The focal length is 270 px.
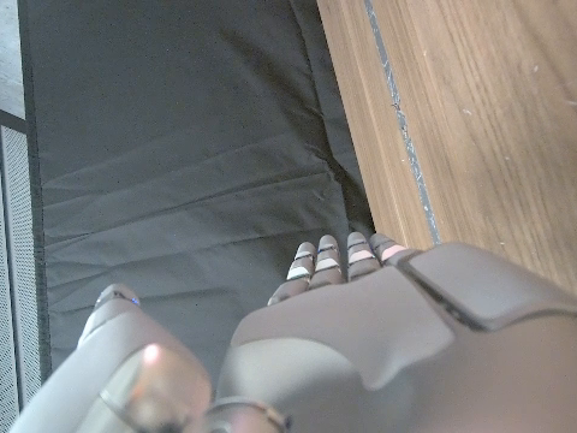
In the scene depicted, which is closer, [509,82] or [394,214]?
[509,82]

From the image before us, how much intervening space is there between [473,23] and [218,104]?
55.7 centimetres

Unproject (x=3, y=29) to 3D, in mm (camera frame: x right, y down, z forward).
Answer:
(-1060, -637, 956)

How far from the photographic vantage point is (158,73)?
0.663 m

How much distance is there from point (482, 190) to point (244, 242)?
455 millimetres

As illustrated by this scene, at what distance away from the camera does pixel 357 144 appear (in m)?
0.527

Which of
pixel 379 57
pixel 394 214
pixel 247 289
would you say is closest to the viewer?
pixel 379 57

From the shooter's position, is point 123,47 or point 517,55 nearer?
point 517,55

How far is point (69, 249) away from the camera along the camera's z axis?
2.098ft

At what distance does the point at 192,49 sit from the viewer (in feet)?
2.155

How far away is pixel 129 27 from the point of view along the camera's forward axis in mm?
692

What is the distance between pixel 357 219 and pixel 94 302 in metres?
0.635

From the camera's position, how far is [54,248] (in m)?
0.645

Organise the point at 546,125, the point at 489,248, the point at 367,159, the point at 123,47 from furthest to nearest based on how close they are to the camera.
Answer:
the point at 123,47 → the point at 367,159 → the point at 489,248 → the point at 546,125

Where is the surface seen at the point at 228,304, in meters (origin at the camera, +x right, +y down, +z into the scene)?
(-0.129, 0.175, 0.565)

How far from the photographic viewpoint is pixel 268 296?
555 millimetres

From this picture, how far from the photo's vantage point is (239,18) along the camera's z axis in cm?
65.0

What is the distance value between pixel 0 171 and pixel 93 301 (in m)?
1.137

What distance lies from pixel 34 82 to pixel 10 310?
1010mm

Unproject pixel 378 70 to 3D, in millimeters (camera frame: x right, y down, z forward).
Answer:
(107, -162, 334)

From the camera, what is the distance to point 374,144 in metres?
0.416

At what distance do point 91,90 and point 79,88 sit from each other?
40 mm

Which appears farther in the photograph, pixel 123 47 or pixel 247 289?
pixel 123 47
